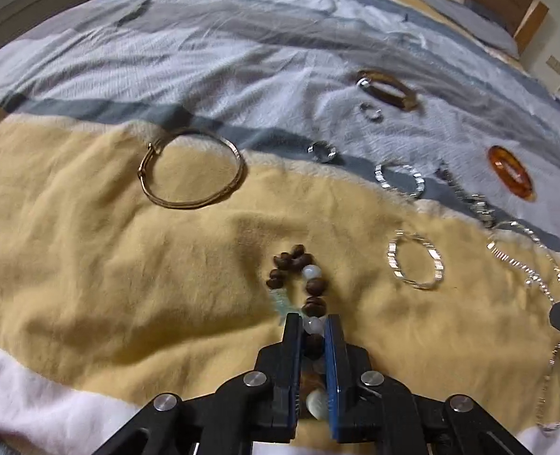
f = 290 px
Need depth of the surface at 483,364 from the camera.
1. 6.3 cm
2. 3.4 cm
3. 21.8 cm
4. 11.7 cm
4

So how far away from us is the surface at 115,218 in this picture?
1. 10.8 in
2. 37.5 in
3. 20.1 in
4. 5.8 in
4

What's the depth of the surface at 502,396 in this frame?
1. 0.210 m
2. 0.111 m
2

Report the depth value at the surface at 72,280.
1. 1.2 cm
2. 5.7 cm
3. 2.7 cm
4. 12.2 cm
4

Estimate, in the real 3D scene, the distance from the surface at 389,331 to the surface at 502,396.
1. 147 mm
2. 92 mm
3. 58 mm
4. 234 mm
2

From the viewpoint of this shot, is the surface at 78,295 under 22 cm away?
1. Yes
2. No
1

